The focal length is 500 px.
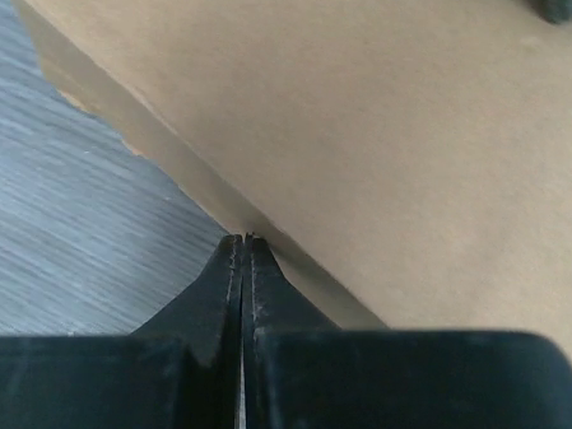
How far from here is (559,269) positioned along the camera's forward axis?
0.406 ft

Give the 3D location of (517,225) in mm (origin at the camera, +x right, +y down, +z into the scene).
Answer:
(55, 3, 123)

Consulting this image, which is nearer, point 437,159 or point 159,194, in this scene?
point 437,159

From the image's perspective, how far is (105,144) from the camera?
16.9 centimetres

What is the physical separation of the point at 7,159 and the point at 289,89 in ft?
0.355

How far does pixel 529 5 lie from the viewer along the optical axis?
4.96 inches

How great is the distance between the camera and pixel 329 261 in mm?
117

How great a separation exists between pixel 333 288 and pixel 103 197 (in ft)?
0.293

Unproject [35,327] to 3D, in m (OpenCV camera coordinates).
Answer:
(-0.084, 0.038, 0.163)

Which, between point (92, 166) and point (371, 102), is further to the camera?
point (92, 166)

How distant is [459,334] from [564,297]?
0.339 feet

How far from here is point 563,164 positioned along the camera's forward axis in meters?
0.125

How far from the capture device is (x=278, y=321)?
85 mm

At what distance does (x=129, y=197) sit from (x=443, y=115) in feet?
0.345

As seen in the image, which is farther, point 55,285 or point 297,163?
point 55,285

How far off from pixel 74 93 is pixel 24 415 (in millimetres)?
147

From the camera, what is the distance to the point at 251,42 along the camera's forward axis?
11.7 cm

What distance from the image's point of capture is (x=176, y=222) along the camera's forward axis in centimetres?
17.1

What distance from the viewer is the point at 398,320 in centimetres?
11.9

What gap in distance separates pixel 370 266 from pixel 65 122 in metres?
0.117

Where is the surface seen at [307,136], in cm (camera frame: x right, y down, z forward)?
(0.5, -1.8, 11.8)
